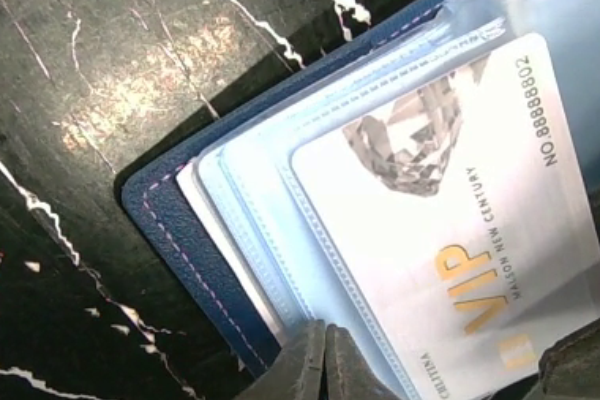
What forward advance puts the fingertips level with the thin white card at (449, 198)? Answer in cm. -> 1.2 cm.
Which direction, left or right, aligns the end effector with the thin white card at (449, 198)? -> Right.
